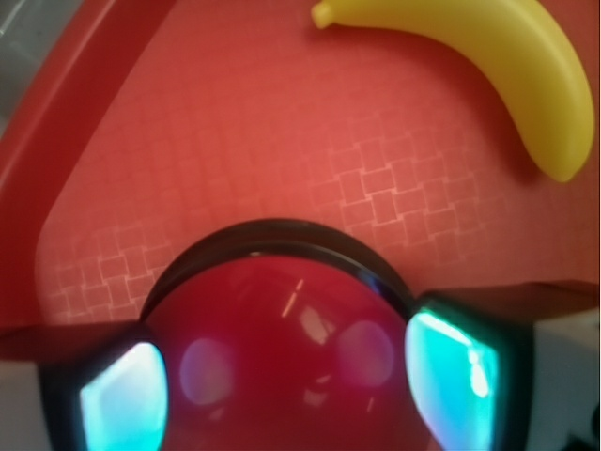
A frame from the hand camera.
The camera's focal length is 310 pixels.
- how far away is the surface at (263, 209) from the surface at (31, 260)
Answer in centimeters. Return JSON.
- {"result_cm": 8.0}
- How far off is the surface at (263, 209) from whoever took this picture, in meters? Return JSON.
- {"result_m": 0.097}
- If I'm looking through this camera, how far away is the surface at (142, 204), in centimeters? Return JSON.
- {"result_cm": 9.9}
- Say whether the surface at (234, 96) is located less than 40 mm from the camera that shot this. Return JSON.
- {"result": false}
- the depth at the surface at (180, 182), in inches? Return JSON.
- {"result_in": 3.9}
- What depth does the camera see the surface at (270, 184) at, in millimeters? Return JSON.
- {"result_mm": 97}
